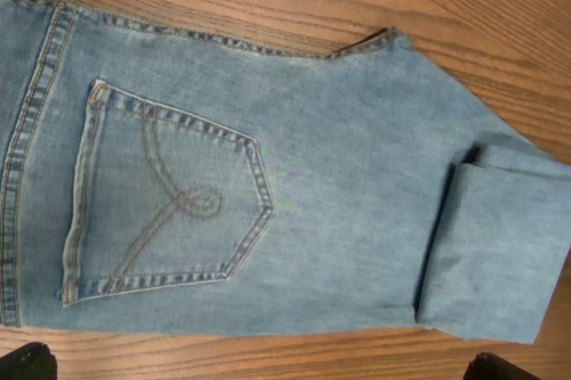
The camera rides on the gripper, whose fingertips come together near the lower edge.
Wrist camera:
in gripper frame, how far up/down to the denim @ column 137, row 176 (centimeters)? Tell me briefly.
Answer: You'd move 3.4 cm down.
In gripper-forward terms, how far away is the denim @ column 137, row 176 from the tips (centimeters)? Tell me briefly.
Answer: Around 20.8 cm forward.
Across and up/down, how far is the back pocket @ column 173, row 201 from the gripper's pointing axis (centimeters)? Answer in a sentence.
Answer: It's 6.3 cm left and 5.4 cm down in the gripper's frame.
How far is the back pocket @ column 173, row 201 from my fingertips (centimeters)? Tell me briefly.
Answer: Something like 22.5 cm.
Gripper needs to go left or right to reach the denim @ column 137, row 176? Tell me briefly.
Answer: My answer: left.
